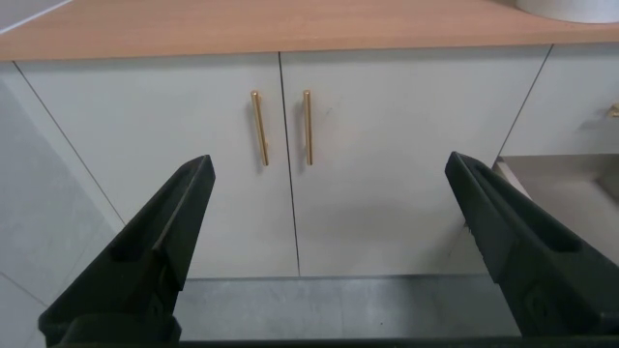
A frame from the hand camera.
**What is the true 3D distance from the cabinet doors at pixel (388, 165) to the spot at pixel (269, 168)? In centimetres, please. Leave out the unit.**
24.0

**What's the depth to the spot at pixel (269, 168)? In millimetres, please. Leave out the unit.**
636

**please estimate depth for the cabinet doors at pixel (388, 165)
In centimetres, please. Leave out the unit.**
63.5

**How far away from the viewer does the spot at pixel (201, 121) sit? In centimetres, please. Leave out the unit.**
55.0

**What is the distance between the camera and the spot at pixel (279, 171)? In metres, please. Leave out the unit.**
0.641

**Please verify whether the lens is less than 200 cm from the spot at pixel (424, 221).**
yes

